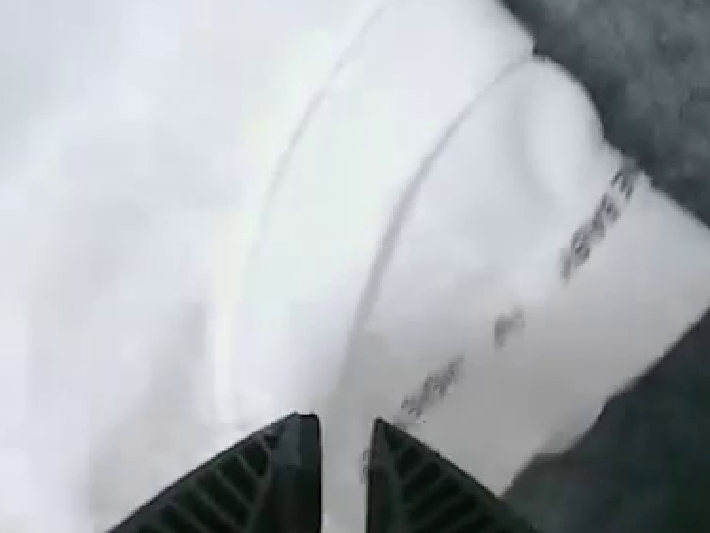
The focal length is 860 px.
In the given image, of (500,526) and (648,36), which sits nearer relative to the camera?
(500,526)

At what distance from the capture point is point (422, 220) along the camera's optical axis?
15.5 centimetres

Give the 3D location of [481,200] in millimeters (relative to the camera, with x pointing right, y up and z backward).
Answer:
(23, 12, -155)

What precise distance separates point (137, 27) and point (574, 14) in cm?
7.4

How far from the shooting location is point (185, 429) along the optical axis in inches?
6.39

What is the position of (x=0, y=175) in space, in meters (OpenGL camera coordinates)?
(-0.059, 0.015, -0.146)

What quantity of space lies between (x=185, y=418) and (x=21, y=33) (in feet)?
0.239

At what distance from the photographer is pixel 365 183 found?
15.2 centimetres

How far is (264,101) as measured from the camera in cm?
14.9

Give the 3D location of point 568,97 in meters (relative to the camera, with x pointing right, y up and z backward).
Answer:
(0.038, 0.030, -0.153)

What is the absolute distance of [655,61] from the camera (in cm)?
15.5

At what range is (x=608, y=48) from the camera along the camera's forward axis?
154 millimetres

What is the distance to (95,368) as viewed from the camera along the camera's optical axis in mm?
156

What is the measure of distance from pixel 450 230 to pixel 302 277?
0.028 meters

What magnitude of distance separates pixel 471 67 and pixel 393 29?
1.5 cm

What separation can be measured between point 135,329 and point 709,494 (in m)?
0.124

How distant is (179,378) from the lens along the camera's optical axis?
160 mm

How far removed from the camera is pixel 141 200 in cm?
15.0

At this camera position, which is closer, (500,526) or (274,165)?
(500,526)

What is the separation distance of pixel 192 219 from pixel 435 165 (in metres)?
0.044
